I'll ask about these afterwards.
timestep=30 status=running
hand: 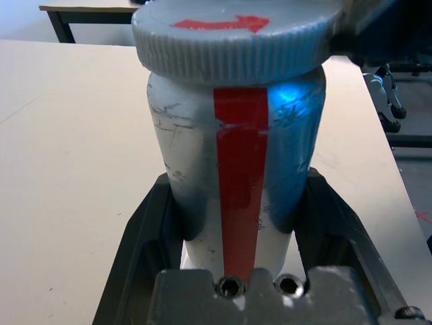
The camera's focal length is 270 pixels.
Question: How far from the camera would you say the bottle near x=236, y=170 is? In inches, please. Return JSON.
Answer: {"estimate_in": 2.8}

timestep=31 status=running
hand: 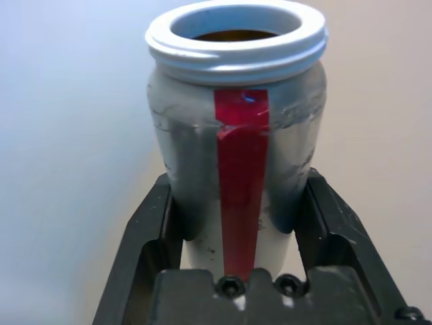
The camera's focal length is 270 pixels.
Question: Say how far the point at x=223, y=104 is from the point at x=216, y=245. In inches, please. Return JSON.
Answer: {"estimate_in": 2.0}

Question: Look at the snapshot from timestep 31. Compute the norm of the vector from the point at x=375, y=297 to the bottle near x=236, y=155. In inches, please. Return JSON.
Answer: {"estimate_in": 1.7}

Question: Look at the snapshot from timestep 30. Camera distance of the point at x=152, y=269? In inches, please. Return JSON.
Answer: {"estimate_in": 3.0}

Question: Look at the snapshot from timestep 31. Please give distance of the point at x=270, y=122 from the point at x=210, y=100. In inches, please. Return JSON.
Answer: {"estimate_in": 0.6}

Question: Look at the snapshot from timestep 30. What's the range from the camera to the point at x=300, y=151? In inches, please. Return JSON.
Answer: {"estimate_in": 2.9}

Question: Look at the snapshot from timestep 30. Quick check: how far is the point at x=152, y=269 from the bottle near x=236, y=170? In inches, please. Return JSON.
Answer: {"estimate_in": 1.5}

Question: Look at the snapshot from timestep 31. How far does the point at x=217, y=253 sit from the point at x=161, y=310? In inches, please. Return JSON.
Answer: {"estimate_in": 1.6}

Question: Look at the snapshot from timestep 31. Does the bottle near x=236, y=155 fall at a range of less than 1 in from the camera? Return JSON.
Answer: {"estimate": false}

